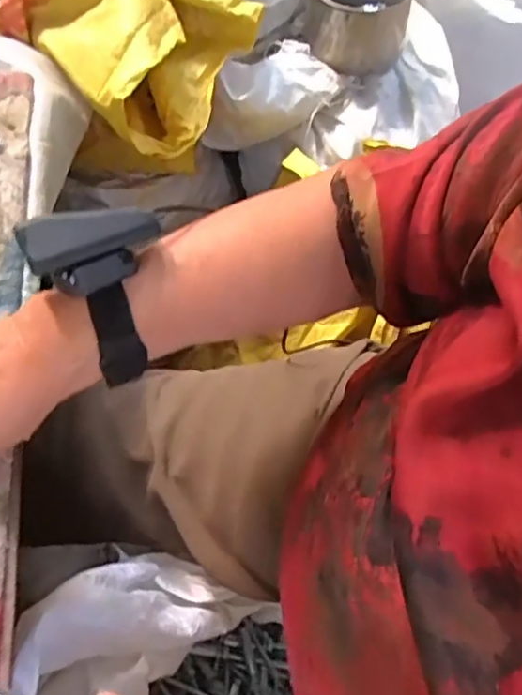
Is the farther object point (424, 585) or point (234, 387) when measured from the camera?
point (234, 387)

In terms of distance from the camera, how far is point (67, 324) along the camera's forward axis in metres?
0.329

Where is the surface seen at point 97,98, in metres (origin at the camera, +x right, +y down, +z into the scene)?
(-0.146, -0.222, 0.531)

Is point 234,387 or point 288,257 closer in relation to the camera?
point 288,257

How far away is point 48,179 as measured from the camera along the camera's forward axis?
1.579ft

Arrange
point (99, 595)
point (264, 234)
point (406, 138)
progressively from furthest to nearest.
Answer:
point (406, 138), point (99, 595), point (264, 234)

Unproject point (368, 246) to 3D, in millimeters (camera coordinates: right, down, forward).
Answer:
(58, -55, 321)

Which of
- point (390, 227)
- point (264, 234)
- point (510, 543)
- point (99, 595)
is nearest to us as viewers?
point (510, 543)

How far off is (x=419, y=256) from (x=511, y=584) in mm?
152

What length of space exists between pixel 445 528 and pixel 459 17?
91.4 centimetres

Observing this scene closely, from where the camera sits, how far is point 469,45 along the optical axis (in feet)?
3.025

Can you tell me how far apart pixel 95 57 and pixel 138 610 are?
467 millimetres

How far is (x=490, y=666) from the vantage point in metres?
0.227

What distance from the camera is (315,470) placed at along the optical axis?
38.3cm

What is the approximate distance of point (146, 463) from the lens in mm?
531

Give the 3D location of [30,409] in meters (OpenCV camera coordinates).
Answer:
(-0.120, 0.032, 0.327)

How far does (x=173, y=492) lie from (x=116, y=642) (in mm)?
113

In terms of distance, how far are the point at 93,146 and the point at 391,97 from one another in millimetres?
376

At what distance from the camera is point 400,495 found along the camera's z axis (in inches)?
9.33

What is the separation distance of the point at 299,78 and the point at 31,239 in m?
0.508

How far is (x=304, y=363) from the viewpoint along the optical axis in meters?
0.527

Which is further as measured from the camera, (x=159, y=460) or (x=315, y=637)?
(x=159, y=460)

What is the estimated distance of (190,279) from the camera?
336 millimetres
